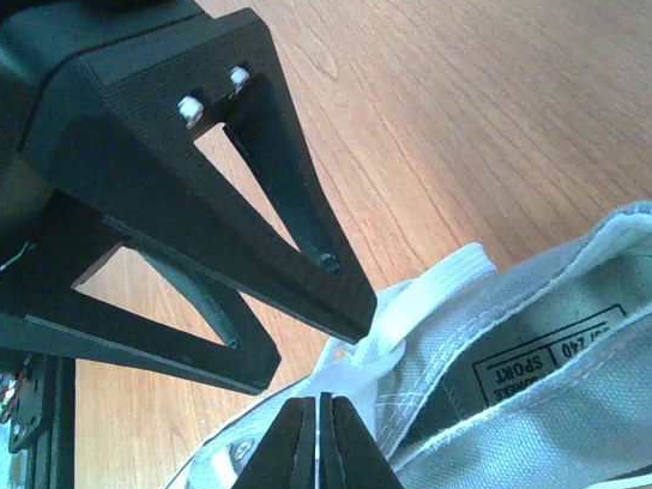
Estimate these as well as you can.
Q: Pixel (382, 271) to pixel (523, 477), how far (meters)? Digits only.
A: 0.118
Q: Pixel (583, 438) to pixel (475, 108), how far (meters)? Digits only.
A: 0.154
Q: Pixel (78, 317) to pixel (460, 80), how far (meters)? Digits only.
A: 0.196
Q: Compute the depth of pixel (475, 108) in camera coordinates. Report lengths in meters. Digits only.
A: 0.217
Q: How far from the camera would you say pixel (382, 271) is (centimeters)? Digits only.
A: 22.0
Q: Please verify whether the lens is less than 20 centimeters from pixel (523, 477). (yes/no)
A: yes
